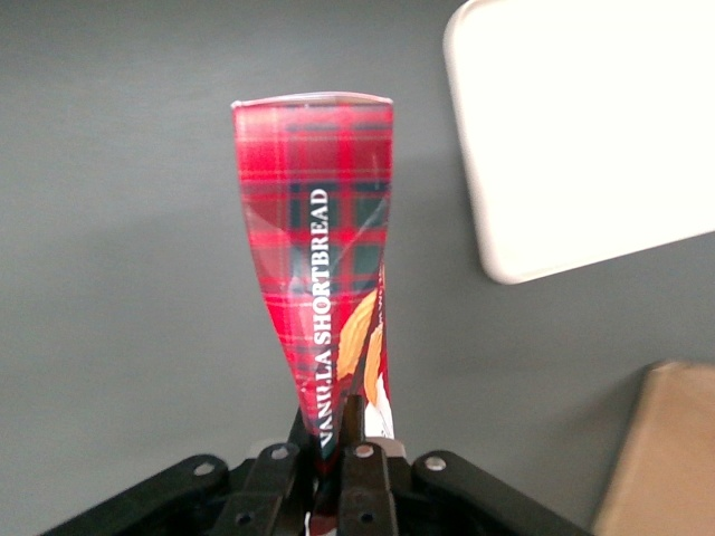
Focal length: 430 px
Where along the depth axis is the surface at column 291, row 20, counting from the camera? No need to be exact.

Approx. 33 cm

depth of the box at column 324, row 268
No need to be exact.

Approx. 10 cm

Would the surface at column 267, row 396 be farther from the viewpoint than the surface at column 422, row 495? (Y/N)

Y

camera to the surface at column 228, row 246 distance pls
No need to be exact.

Approx. 38 cm

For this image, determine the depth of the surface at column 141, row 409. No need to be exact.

Approx. 42 cm

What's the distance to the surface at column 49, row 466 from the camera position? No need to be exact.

Approx. 43 cm

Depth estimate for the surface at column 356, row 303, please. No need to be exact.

Approx. 11 cm

